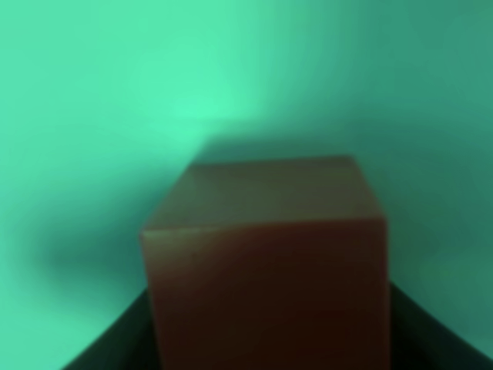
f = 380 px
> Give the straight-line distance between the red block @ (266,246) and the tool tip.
53 mm
